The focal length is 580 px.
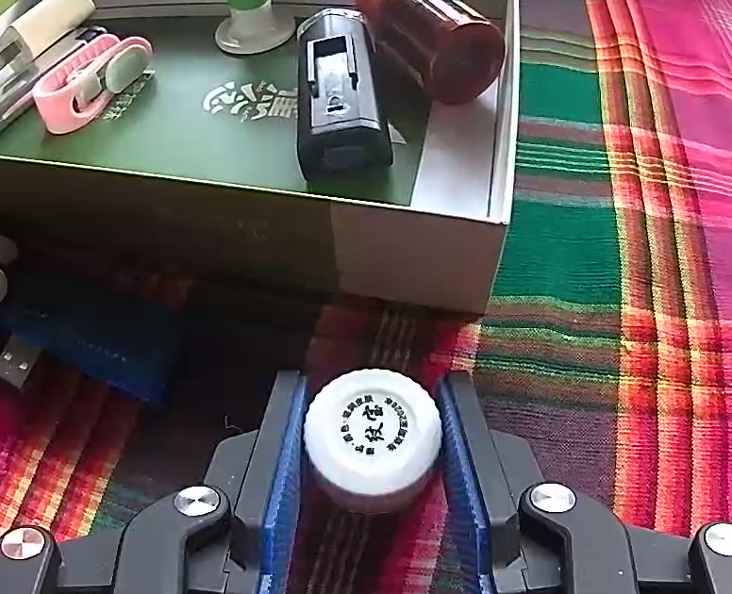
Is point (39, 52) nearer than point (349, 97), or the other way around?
point (349, 97)

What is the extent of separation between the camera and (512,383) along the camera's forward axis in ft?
0.443

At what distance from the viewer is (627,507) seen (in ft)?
0.380

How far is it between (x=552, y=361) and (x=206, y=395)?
0.278 ft

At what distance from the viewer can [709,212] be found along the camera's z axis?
0.162 m

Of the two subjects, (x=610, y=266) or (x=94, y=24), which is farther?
(x=94, y=24)

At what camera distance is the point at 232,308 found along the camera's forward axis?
150mm

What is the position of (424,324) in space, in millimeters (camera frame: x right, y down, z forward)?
(15, 7, 145)

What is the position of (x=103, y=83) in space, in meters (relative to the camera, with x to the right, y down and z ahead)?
(-0.101, -0.079, 0.194)

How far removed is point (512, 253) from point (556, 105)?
7.4cm

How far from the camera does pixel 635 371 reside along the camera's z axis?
135 mm

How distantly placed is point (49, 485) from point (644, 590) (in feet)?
0.421

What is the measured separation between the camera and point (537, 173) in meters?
0.175

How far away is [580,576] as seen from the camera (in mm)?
65

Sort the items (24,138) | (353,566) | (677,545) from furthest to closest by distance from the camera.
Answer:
(24,138)
(353,566)
(677,545)

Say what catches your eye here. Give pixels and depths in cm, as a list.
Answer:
- small white-capped jar (370, 432): 11.0 cm

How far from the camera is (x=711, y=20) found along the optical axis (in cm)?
23.7

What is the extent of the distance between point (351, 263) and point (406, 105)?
0.080 metres
